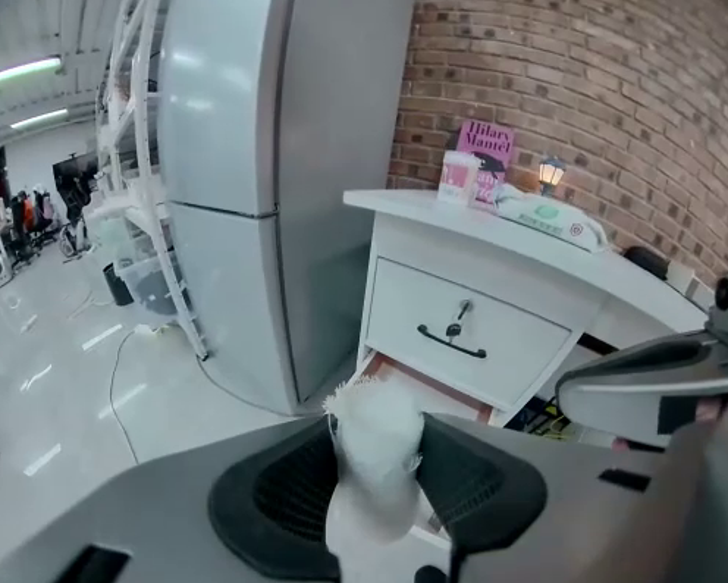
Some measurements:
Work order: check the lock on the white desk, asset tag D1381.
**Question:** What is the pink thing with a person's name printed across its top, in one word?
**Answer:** Book

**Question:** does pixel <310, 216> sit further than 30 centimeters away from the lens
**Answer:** yes

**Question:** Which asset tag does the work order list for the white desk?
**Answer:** D1381

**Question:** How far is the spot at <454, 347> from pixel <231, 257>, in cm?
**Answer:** 46.1 centimeters

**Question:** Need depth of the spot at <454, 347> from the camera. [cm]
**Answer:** 31.1 centimeters

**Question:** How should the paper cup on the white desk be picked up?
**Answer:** Grip it gently around the sides and keep it upright so it doesn't get crushed or spill.

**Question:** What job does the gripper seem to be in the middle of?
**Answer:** Handling a white brush-like object

